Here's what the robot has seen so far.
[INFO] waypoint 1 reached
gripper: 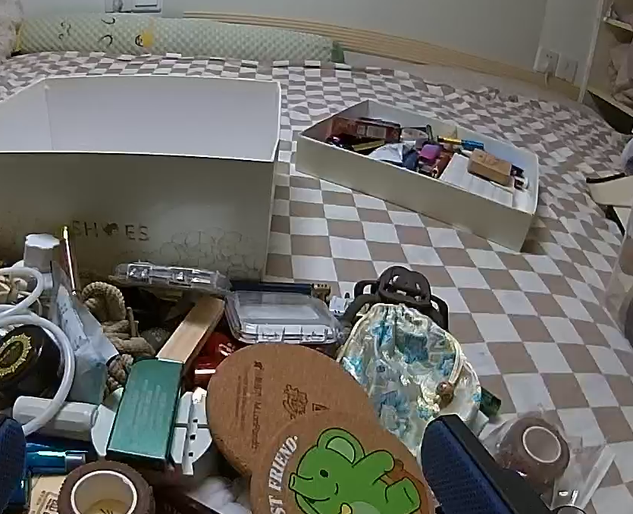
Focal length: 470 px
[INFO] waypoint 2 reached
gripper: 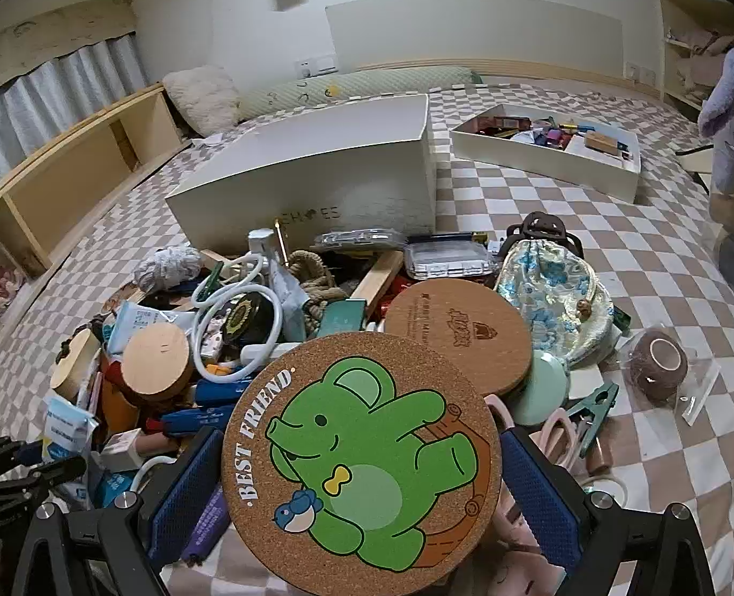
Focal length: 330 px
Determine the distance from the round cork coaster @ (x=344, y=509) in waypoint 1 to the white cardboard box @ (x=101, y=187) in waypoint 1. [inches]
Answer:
About 10.5 in
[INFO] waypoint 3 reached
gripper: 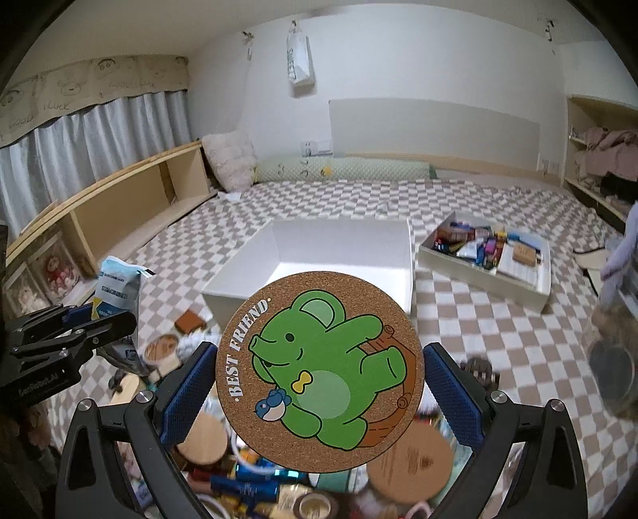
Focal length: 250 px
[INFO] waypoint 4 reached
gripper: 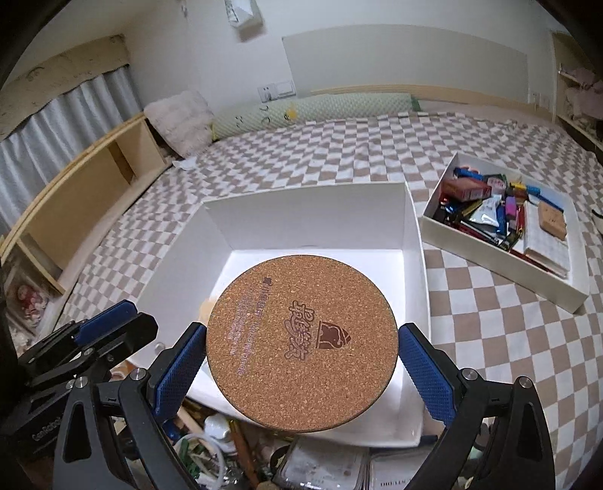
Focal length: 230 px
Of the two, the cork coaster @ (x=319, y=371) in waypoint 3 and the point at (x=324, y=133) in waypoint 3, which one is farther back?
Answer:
The point at (x=324, y=133) in waypoint 3
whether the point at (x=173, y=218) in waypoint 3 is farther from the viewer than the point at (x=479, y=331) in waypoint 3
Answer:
Yes
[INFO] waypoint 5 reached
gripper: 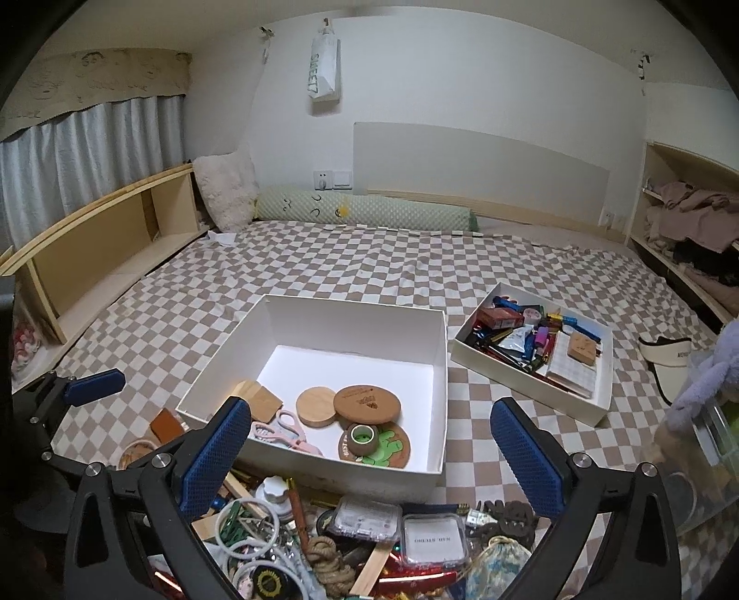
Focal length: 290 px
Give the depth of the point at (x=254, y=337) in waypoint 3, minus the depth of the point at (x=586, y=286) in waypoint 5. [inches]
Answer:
-23.7 in
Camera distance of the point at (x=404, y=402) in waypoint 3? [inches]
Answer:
About 3.7 in
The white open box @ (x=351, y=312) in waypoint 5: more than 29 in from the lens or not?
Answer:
No
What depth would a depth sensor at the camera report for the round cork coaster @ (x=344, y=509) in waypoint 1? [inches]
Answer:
About 7.2 in
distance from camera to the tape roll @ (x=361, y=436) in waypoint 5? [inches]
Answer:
About 14.0 in
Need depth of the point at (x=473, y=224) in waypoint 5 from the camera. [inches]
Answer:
About 41.7 in
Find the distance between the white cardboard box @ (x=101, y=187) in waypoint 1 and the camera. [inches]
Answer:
About 12.3 in
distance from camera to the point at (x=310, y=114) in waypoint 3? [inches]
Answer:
About 42.1 in
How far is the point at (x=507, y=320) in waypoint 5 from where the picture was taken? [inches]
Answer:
About 20.5 in
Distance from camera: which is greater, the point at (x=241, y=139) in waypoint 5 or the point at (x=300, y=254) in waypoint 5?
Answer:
The point at (x=241, y=139) in waypoint 5
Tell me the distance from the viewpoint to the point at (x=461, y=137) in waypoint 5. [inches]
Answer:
About 36.3 in
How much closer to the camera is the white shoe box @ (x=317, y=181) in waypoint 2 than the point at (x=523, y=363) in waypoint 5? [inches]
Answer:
7.0 in
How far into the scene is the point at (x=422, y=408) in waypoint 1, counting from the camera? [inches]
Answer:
About 10.5 in
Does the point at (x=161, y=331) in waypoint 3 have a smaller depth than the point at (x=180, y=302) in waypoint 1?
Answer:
No
